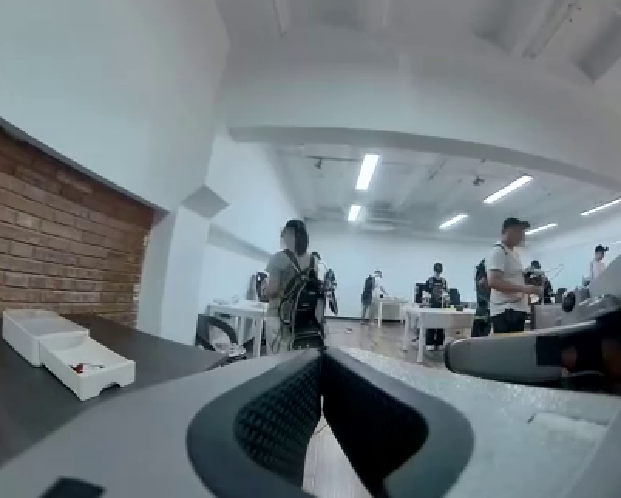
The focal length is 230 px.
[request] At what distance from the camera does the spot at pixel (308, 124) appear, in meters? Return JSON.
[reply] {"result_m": 1.55}
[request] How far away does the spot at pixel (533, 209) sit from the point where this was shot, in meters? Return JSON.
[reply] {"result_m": 4.14}
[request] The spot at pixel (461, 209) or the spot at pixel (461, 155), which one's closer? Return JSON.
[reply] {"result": "spot at pixel (461, 155)"}
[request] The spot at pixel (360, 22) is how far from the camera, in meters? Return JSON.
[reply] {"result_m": 1.56}
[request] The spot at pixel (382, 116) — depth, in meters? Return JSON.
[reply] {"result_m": 1.51}
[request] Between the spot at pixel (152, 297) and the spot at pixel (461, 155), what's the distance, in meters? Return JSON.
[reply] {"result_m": 2.51}
